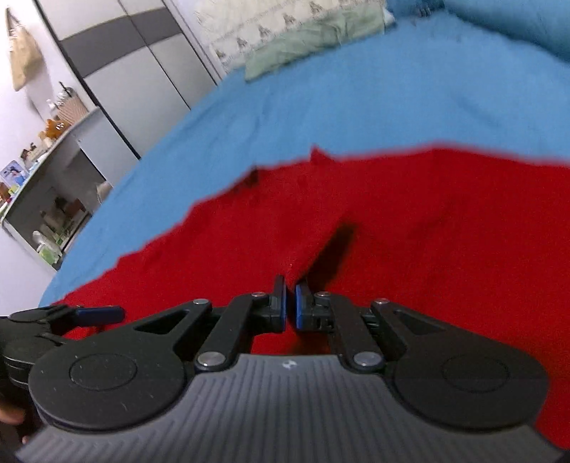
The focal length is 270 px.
(1) Give an estimate of the distance between the spot at (475,267) and the spot at (299,17). Report lengths in cm.
Solution: 134.0 cm.
(2) what depth is the spot at (475,267) at
Report lengths in cm.
Solution: 13.5 cm.
(3) For the spot at (63,210) and the spot at (350,407), whose distance to the camera is larger?
Solution: The spot at (63,210).
